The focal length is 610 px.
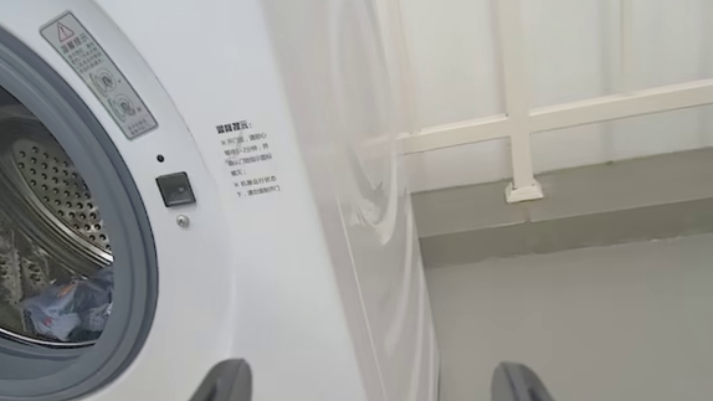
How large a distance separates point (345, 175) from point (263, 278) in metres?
0.106

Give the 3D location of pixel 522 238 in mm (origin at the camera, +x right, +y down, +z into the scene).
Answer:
(311, 75, 1147)

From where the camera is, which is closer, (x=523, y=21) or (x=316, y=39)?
(x=316, y=39)

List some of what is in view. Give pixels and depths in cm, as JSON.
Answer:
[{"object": "machine", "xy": [292, 270], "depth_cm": 39.6}]

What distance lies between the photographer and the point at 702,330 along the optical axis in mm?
871

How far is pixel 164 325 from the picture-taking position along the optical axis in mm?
453

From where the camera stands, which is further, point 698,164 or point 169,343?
point 698,164

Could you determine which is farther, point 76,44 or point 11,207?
point 11,207

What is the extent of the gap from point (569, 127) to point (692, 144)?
30.6 centimetres

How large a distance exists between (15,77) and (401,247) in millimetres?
400

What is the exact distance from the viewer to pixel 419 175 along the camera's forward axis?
1265mm

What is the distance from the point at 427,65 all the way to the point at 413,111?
0.285ft

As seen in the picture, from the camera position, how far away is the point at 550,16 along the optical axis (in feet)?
3.687

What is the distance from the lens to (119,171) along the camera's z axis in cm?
40.8

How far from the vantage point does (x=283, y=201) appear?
378mm

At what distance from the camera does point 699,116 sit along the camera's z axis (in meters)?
1.218

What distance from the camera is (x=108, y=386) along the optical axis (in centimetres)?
48.8

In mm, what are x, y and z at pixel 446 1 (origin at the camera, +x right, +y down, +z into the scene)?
(157, -347, 1121)
